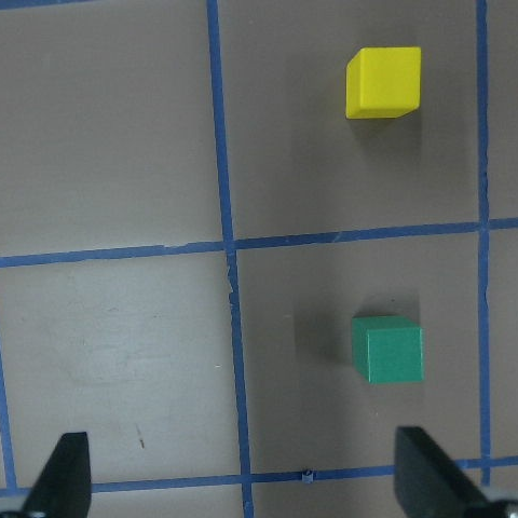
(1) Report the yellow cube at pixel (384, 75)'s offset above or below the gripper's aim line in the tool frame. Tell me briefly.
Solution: Go 18.4 cm up.
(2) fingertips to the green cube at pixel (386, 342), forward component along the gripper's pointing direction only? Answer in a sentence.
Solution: Measured along the approach axis, the fingertips are short of the green cube at pixel (386, 342) by 28.0 cm.
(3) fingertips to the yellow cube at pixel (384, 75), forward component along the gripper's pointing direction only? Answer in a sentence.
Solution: Measured along the approach axis, the fingertips are short of the yellow cube at pixel (384, 75) by 27.5 cm.
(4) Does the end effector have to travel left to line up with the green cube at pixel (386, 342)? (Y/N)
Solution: N
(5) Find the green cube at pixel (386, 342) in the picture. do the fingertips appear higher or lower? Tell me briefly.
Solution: The fingertips are lower in the picture.
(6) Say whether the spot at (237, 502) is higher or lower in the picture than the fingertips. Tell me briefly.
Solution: The spot at (237, 502) is lower in the picture.
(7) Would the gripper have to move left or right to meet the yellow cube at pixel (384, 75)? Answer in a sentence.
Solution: To bring the tool in line with the yellow cube at pixel (384, 75), nudge it right.
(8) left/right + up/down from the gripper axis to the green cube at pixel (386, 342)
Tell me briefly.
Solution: Go 15.4 cm right and 4.5 cm down.
